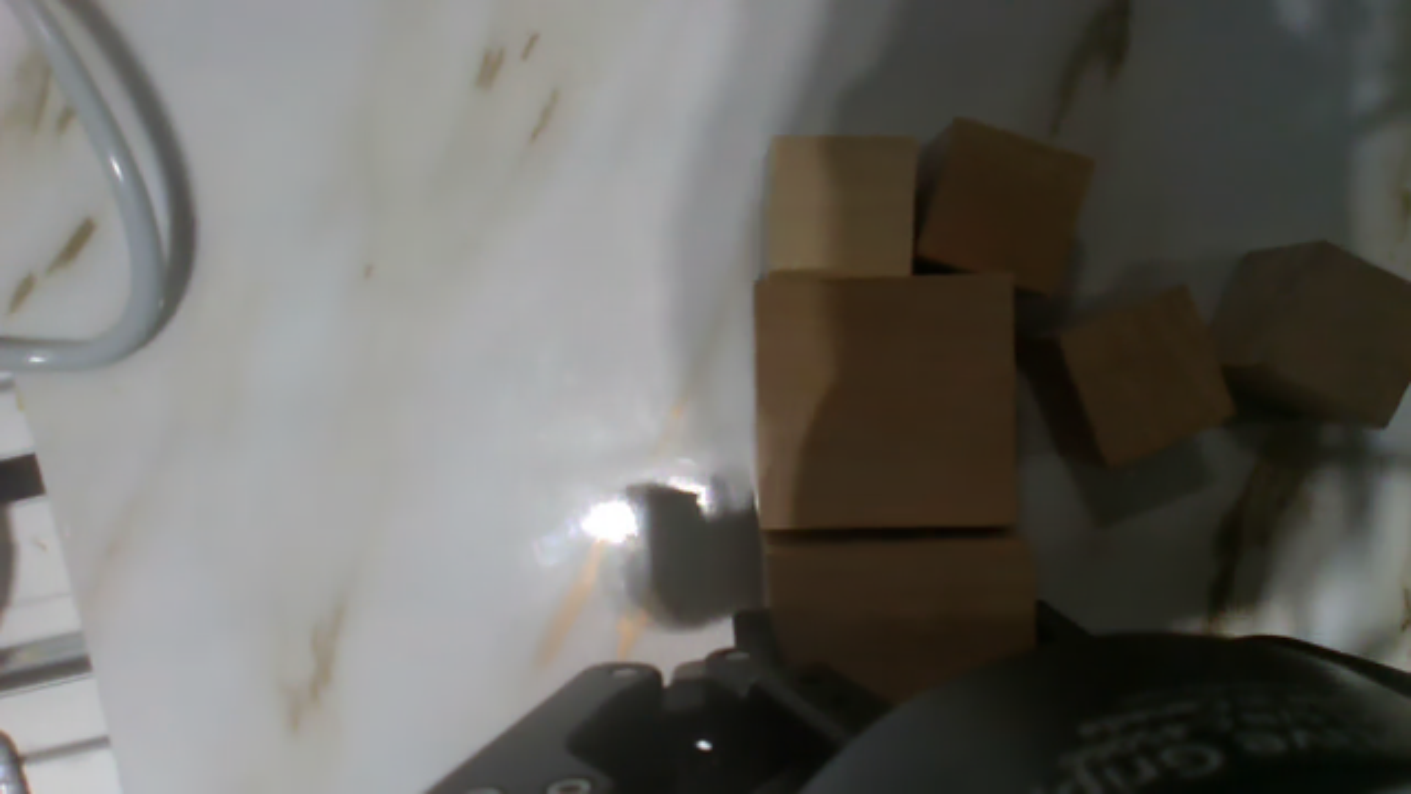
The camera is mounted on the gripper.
Estimate the camera's range to the block near x=885, y=351. [centimetres] Digits only. -> 19.0
Looking at the picture, what's the actual width of the block near x=885, y=351? [centimetres] Digits only. -> 4.9
